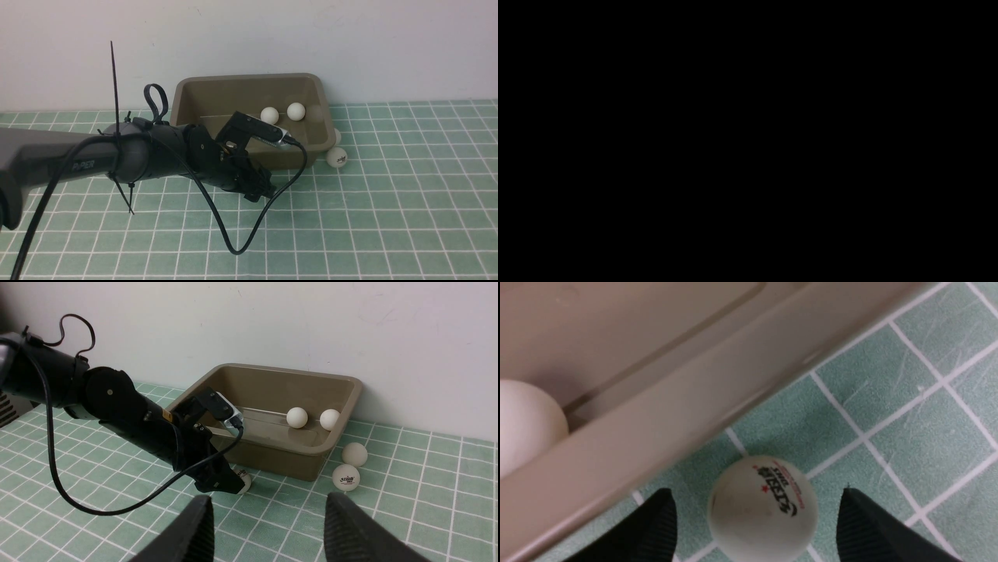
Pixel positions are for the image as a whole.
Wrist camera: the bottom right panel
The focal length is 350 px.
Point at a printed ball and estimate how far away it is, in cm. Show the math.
Position in the image: (763, 509)
Endpoints: (707, 507), (817, 507)
Apparent size = 817 − 707 = 110 px
Physical size ≈ 3.8 cm
Distance from the camera = focal length × physical size ÷ apparent size = 350 × 3.8 ÷ 110 = 12.1 cm
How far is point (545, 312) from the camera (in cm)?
16.1
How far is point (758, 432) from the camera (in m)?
0.155
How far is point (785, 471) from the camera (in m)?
0.119
